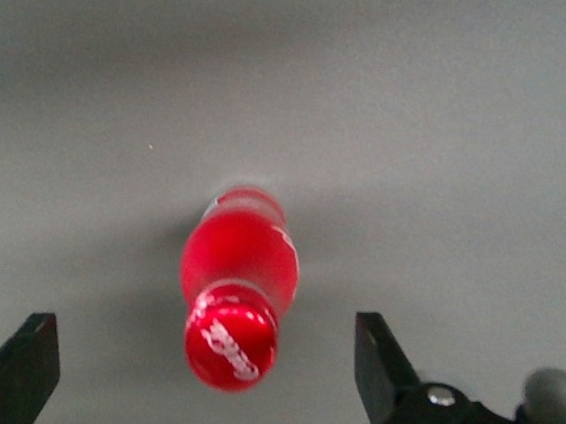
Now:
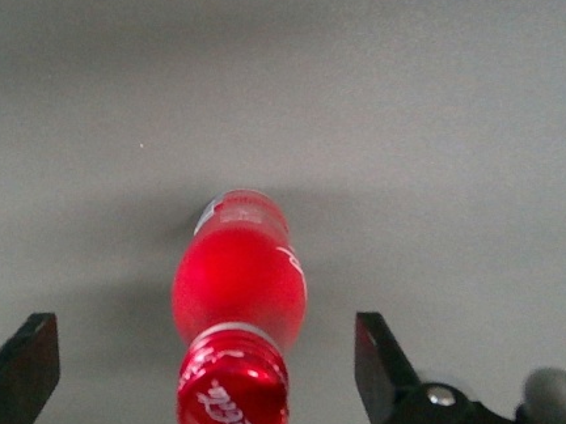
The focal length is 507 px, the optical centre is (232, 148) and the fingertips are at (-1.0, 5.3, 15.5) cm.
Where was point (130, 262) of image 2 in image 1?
[136, 268]
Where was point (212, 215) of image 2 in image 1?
[216, 205]
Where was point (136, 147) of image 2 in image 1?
[146, 148]
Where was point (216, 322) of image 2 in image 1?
[217, 279]
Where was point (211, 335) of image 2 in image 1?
[213, 288]
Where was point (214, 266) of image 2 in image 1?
[216, 239]
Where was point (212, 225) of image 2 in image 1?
[216, 210]
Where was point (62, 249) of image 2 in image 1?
[68, 256]
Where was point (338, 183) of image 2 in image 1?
[332, 179]
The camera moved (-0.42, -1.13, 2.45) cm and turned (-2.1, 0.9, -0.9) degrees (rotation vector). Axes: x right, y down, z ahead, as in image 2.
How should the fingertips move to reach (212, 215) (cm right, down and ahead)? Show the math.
In image 1: (216, 205)
Lens distortion: small
With the camera's turn undone = (216, 205) rotated by (2.1, -0.9, 0.9) degrees = (207, 186)
Parallax in y = 186 - 215 = -29 px
Pixels from centre = 186 - 148 = 38 px
Depth = (focal length * move down - pixels from centre * move ahead) / parallax = (507 * (-1.13) - 38 * 2.45) / (-29) = (-572.91 - 93.1) / (-29) = -666.01 / (-29) = 23.0 cm
Right of the camera = (x - centre x) * depth / focal length = (212 - 232) * 23.0 / 507 = -0.9 cm
Down from the camera = (y - centre y) * depth / focal length = (215 - 148) * 23.0 / 507 = 3.0 cm
Offset = (right, down, depth) - fingertips = (-0.9, 3.0, 23.0) - (-1.0, 5.3, 15.5) = (0.1, -2.3, 7.5) cm
Between the fingers? no
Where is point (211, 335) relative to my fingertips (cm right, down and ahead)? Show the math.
In image 1: (213, 288)
Lens distortion: small
With the camera's turn undone = (213, 288) rotated by (2.1, -0.9, 0.9) degrees = (203, 268)
Parallax in y = 268 - 335 = -67 px
Pixels from centre = 268 - 148 = 120 px
Depth = (focal length * move down - pixels from centre * move ahead) / parallax = (507 * (-1.13) - 120 * 2.45) / (-67) = (-572.91 - 294) / (-67) = -866.91 / (-67) = 12.9 cm
Right of the camera = (x - centre x) * depth / focal length = (211 - 232) * 12.9 / 507 = -0.5 cm
Down from the camera = (y - centre y) * depth / focal length = (335 - 148) * 12.9 / 507 = 4.8 cm
Offset = (right, down, depth) - fingertips = (-0.5, 4.8, 12.9) - (-1.0, 5.3, 15.5) = (0.5, -0.5, -2.6) cm
Between the fingers? yes
